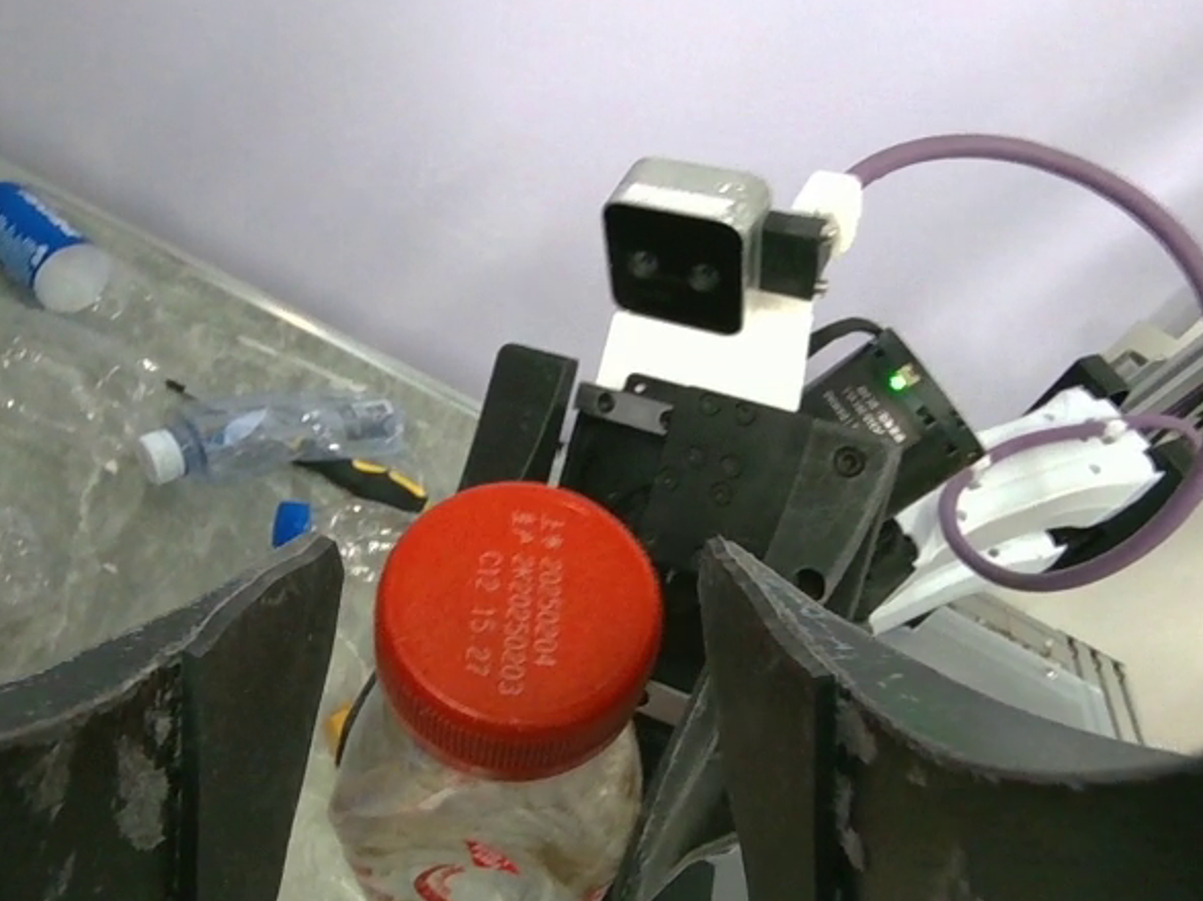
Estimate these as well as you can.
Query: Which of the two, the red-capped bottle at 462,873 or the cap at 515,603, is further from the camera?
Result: The red-capped bottle
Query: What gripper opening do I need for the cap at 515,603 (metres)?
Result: 0.04 metres
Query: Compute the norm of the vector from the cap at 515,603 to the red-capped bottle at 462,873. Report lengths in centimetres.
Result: 8 centimetres
